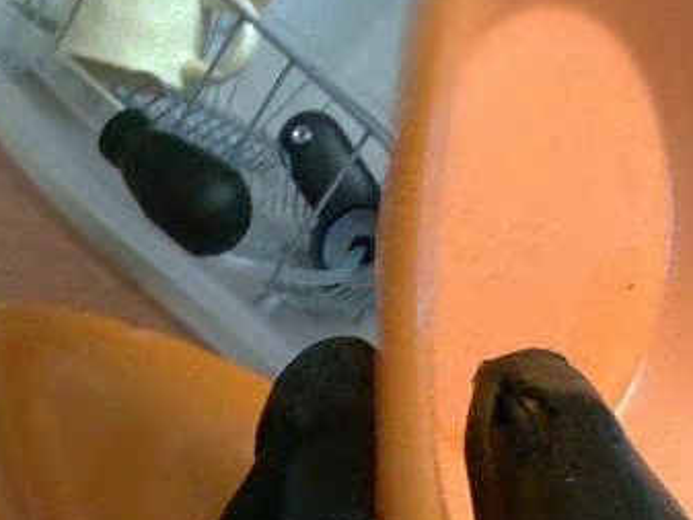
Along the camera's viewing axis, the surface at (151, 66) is 458 mm out.
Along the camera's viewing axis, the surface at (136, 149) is 375 mm out.
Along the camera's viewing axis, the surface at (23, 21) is 457 mm out.
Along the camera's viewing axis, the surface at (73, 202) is 357 mm out.
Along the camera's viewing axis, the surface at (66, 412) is 210 mm out.
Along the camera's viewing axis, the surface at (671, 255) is 174 mm out.
